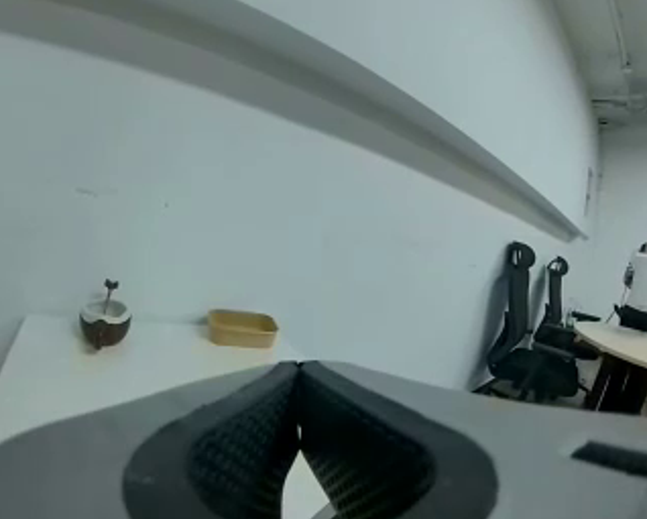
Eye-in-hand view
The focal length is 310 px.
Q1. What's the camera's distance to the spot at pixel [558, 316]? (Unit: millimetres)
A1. 2442 millimetres

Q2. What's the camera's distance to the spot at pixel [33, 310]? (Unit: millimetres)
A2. 507 millimetres

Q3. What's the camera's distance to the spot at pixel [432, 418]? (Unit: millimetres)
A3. 71 millimetres

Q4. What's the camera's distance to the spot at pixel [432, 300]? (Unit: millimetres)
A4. 1402 millimetres

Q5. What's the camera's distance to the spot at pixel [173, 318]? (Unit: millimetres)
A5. 710 millimetres

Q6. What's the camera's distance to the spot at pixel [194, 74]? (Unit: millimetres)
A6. 583 millimetres

